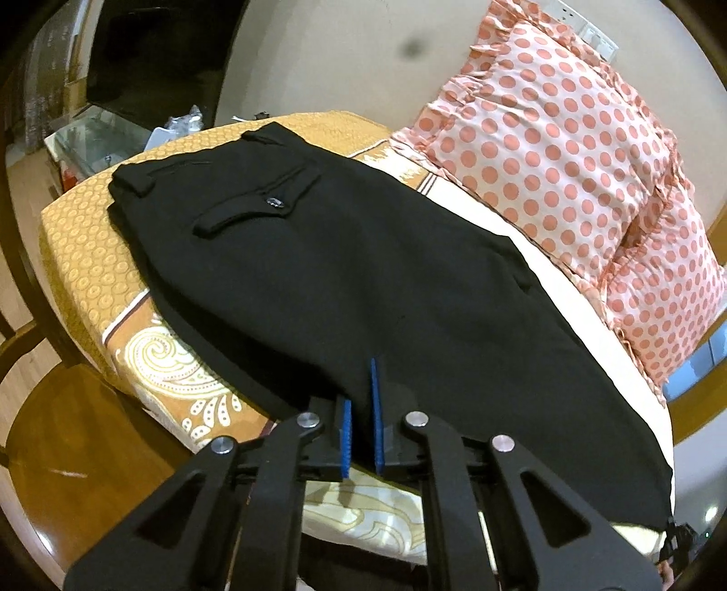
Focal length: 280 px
the spot at pixel 178,288 z-depth:
10.8 centimetres
greater camera distance (the spot at pixel 580,236, the buttoned back pocket at 255,205):
The spot at pixel 580,236
the spot at pixel 219,516 distance from viewpoint:
4.2 centimetres
the spot at pixel 179,234/the spot at pixel 280,171 closer to camera:
The spot at pixel 179,234
camera range to the spot at pixel 430,241:
21.7 centimetres
